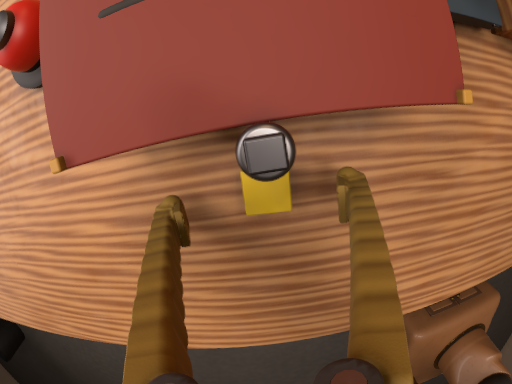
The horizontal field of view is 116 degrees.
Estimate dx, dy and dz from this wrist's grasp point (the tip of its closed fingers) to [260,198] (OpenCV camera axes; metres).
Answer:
(0.000, -0.001, 0.031)

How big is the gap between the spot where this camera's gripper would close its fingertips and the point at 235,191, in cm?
5.5

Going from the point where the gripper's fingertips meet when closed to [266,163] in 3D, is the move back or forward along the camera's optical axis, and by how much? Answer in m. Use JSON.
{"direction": "back", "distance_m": 0.117}

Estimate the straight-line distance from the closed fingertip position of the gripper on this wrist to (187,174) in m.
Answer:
0.095

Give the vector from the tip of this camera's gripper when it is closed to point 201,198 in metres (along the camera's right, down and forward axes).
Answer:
(-0.066, -0.001, 0.050)

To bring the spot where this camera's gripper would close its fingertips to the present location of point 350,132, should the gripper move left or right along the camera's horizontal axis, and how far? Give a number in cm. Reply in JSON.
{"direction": "right", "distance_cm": 10.0}

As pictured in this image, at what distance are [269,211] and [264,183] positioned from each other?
3.1 cm

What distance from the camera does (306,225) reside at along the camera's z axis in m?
0.293

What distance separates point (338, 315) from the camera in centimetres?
34.0

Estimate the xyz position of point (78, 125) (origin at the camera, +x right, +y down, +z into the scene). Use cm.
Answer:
(-11.1, -4.1, 12.7)

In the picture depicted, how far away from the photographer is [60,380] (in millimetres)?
1884

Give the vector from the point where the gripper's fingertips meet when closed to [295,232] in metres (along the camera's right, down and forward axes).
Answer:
(0.043, 0.040, 0.063)

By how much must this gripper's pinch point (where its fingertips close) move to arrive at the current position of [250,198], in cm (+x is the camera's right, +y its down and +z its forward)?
(-1.0, -0.1, 3.1)

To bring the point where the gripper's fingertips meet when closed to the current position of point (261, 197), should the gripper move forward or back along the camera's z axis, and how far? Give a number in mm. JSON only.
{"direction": "forward", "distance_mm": 31}

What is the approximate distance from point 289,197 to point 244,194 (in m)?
0.047

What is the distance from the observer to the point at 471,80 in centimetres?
23.1

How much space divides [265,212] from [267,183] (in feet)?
0.106

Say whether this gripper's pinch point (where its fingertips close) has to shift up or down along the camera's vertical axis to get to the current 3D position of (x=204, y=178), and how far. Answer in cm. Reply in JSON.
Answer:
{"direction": "up", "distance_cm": 2.3}

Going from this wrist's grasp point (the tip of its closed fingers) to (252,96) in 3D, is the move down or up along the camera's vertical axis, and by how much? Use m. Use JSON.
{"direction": "up", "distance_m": 0.057}

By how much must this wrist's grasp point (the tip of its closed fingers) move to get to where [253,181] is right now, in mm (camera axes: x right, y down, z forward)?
(-7, -19, 25)
